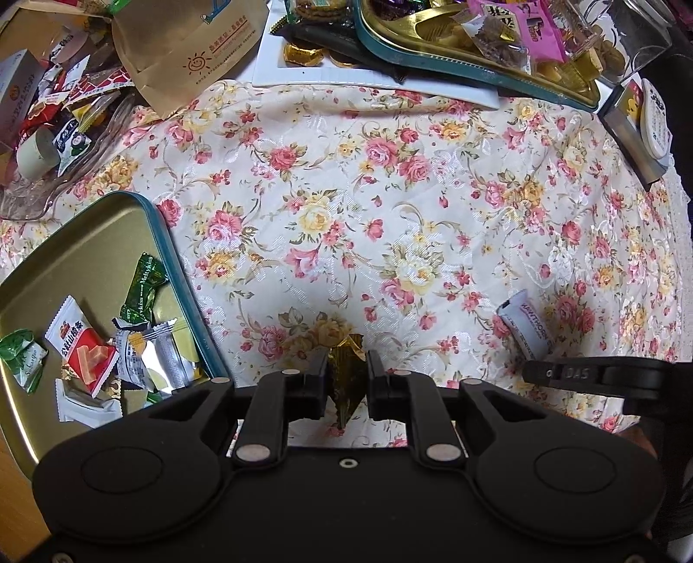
Now find how far the spot at (383, 186) is from the gold-foil candy seen at (345, 390). About 17 centimetres.
Now find how far the floral tablecloth seen at (390, 217) is from the brown paper bag seen at (186, 48). About 23 centimetres.
Now find how far the spot at (277, 459) is from the spot at (390, 344). About 19 centimetres.
Now find how far the teal-rimmed gold tin tray seen at (167, 243) is from the spot at (435, 108). About 25 centimetres.
Now find how far the spot at (478, 427) is from the spot at (395, 336). About 17 centimetres.
Which sits in front relative to the camera, the brown paper bag seen at (186, 48) or the gold-foil candy seen at (345, 390)? The nearer one is the gold-foil candy.
Where along the depth axis is the teal-rimmed gold tin tray seen at (167, 243), counting from the camera? I'd say 22 centimetres.
